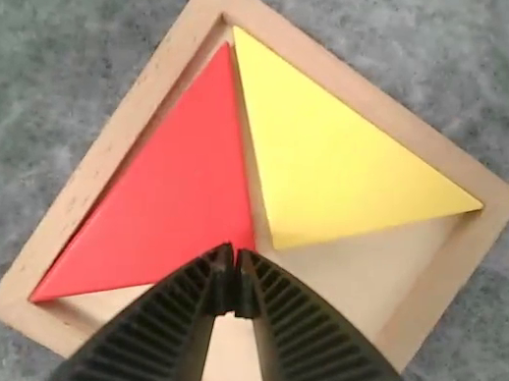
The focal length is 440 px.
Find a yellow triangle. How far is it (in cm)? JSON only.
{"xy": [323, 162], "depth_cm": 13.6}
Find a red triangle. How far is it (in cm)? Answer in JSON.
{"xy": [175, 198], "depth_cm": 13.2}
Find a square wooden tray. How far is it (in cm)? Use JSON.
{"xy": [91, 172], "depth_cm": 13.2}
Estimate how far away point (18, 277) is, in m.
0.13
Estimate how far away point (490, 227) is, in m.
0.14
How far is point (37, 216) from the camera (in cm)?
13.7
